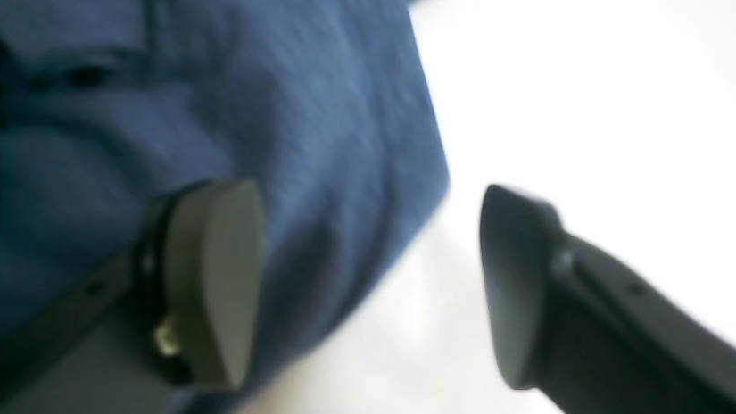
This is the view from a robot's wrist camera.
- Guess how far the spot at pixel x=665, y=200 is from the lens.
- 218 millimeters
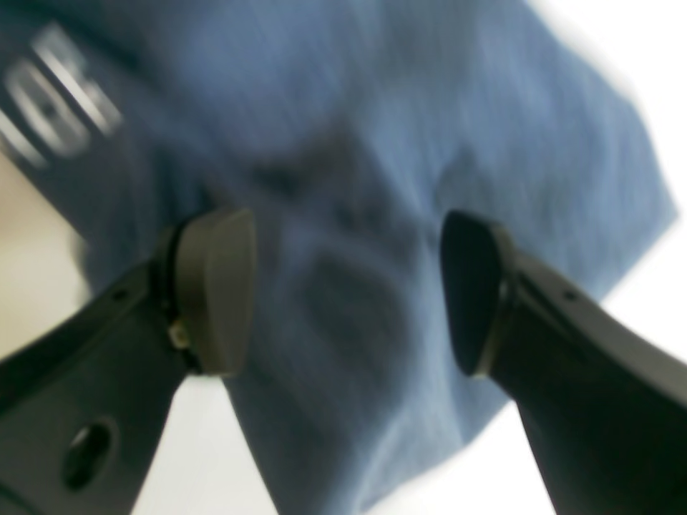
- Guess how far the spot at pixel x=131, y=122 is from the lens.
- 185 millimeters
